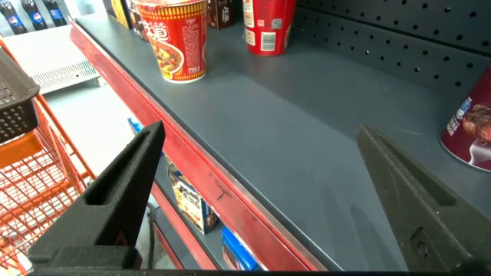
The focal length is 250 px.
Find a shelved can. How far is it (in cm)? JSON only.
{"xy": [268, 14], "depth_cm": 39.1}
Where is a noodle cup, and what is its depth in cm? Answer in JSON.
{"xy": [173, 18], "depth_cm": 31.3}
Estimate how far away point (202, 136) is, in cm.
28.9
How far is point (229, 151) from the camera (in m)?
0.272
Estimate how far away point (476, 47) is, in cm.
29.4
